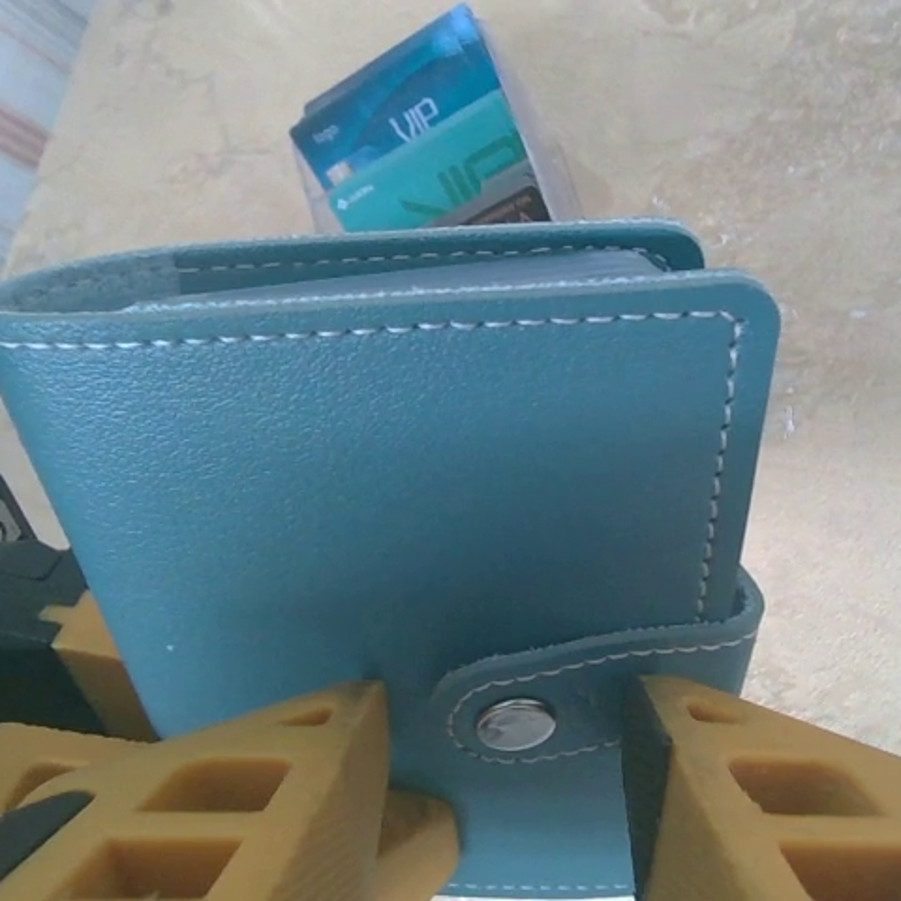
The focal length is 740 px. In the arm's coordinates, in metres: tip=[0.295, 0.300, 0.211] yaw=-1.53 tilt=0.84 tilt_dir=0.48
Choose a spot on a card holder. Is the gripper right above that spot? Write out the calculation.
Card holder: at (442, 464)
Where the gripper would land: (511, 712)
Offset right in the image ≈ 0.007 m (measured in the arm's xy plane; from this camera angle, the point appears left of the landing spot)
Offset up in the image ≈ 0.026 m
Image right, in the arm's axes = (cos(yaw), sin(yaw)) = (cos(-1.53), sin(-1.53)) = (0.041, -0.999)
Image up, in the arm's axes = (-sin(yaw), cos(yaw)) = (0.999, 0.041)
Move = offset right × image right + offset up × image up = 0.007 × (0.041, -0.999) + 0.026 × (0.999, 0.041) = (0.026, -0.006) m
Goal = tip + move = (0.295, 0.300) + (0.026, -0.006) = (0.321, 0.294) m
Distance to move = √(0.026² + (-0.006)²) = 0.027 m
Lined up (within 0.02 m)? 0.027 ≥ 0.02, so no
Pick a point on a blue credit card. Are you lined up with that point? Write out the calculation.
Blue credit card: at (438, 74)
Where the gripper would land: (511, 712)
Offset right in the image ≈ -0.094 m
Offset up in the image ≈ 0.240 m
Image right, in the arm's axes = (cos(yaw), sin(yaw)) = (cos(-1.53), sin(-1.53)) = (0.041, -0.999)
Image up, in the arm's axes = (-sin(yaw), cos(yaw)) = (0.999, 0.041)
Move = offset right × image right + offset up × image up = -0.094 × (0.041, -0.999) + 0.240 × (0.999, 0.041) = (0.236, 0.104) m
Goal = tip + move = (0.295, 0.300) + (0.236, 0.104) = (0.531, 0.404) m
Distance to move = √(0.236² + 0.104²) = 0.258 m
Lined up (within 0.02 m)? 0.258 ≥ 0.02, so no
